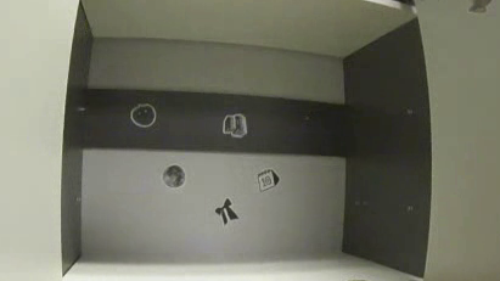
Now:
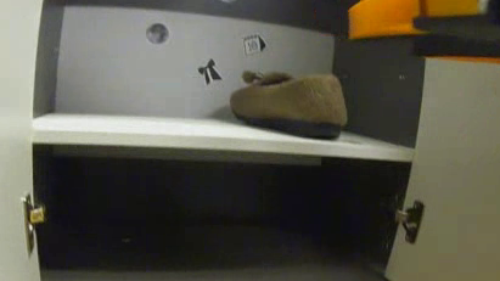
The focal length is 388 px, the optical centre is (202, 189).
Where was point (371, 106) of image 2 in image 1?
[383, 237]
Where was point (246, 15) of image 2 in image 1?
[258, 149]
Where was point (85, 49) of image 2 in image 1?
[106, 196]
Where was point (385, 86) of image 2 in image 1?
[394, 218]
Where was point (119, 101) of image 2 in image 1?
[143, 238]
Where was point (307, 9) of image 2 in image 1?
[316, 134]
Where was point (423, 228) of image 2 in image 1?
out of view
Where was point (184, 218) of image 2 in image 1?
out of view
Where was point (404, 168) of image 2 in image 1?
out of view
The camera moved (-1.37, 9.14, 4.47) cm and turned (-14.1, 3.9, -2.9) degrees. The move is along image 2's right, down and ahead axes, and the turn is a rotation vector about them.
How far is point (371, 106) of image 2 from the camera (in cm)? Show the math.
In image 1: (383, 237)
Lens distortion: too large to triangulate
Depth ≈ 55.3 cm
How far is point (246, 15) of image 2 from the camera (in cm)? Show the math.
In image 1: (258, 149)
Lens distortion: too large to triangulate
Depth ≈ 60.7 cm
